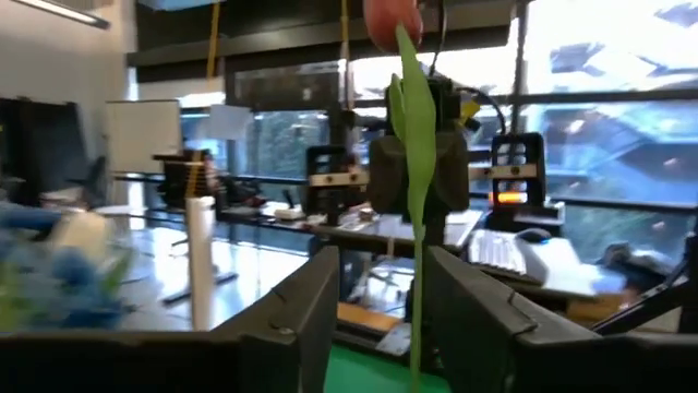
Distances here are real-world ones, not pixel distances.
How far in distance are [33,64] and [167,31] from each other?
4.215 ft

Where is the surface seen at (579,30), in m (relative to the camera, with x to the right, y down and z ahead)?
(1.734, -1.295, 2.660)

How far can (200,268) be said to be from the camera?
2.246 meters

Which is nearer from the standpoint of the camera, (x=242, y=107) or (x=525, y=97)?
(x=525, y=97)

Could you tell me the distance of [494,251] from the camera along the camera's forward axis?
40.39 inches

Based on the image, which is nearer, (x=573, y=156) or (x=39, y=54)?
(x=573, y=156)

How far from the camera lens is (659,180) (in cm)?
263.6

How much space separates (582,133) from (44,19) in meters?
5.068

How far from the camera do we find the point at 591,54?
2.657m

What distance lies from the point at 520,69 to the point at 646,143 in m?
1.085

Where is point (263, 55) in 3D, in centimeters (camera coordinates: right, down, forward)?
(-90.1, -147.1, 357.1)

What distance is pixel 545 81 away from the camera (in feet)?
9.208

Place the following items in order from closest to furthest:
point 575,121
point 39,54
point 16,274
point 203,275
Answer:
point 16,274 < point 203,275 < point 575,121 < point 39,54

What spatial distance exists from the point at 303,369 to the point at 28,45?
4.776 metres

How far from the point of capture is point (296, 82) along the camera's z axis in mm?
3479

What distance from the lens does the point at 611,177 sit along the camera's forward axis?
2760 mm

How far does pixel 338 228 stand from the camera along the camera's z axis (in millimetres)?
1127

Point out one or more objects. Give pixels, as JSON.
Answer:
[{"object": "stem", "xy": [414, 218]}]
